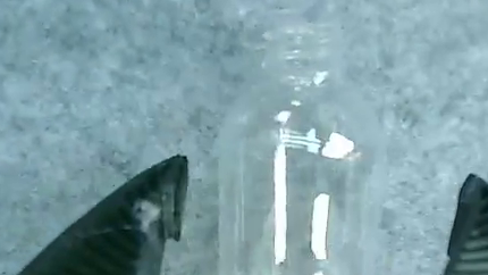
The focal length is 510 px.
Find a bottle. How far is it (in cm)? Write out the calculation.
Location: (300, 142)
Endpoints: (219, 184), (375, 184)
Size in the image = 375 - 219 = 156 px
Real size: about 4.6 cm
Distance from the camera = focal length * real size / size in the image = 510 * 4.6 / 156 = 15.0 cm
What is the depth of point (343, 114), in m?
0.14
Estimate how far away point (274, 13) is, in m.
0.14
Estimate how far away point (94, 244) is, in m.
0.09
